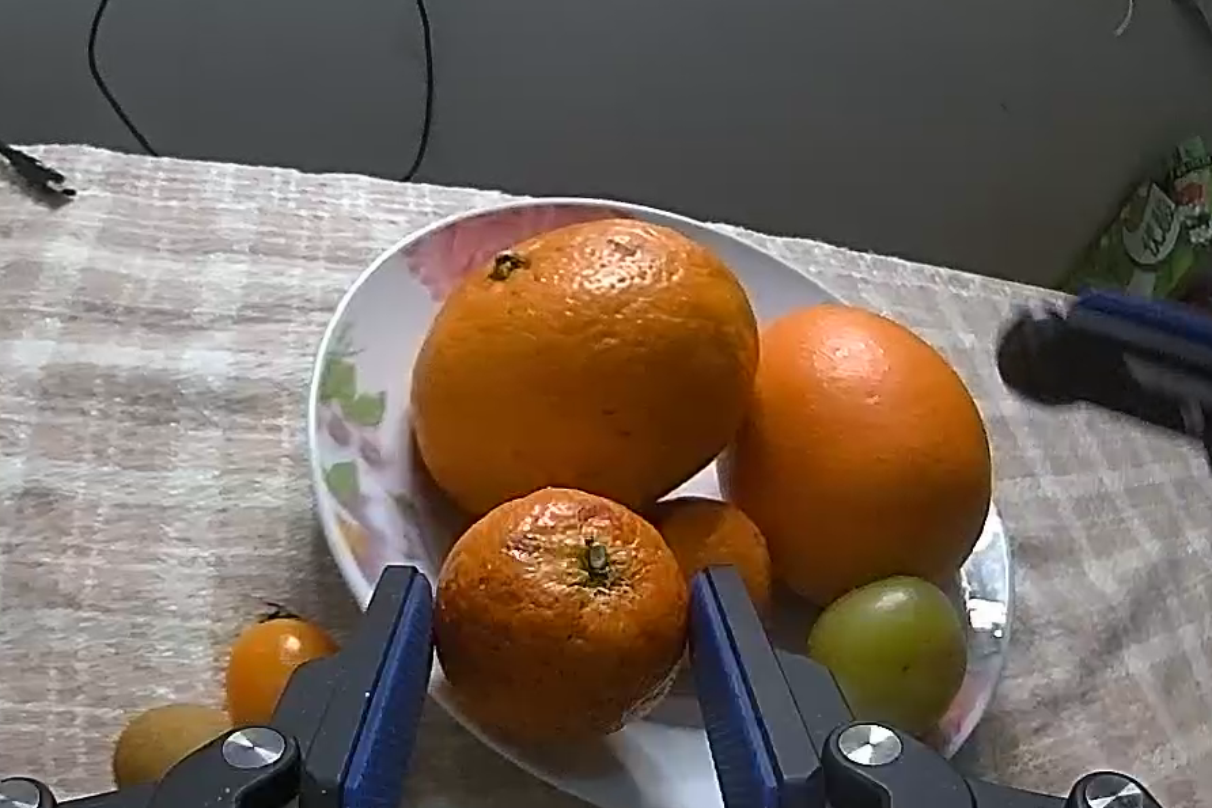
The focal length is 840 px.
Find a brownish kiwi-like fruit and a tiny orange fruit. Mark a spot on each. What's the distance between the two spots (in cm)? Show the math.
Brownish kiwi-like fruit: pixel (166, 736), depth ≈ 11.9 cm
Tiny orange fruit: pixel (559, 607), depth ≈ 11.0 cm
Offset in the image plane ≈ 7.2 cm
Depth offset = 11.9 − 11.0 = 0.9 cm
Distance = √(offset in the image plane² + depth offset²) = √(7.2² + 0.9²) = 7.3 cm
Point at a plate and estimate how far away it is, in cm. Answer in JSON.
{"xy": [377, 503], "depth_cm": 15.9}
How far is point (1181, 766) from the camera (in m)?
0.20
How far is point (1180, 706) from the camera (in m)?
0.21
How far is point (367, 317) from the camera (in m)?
0.19
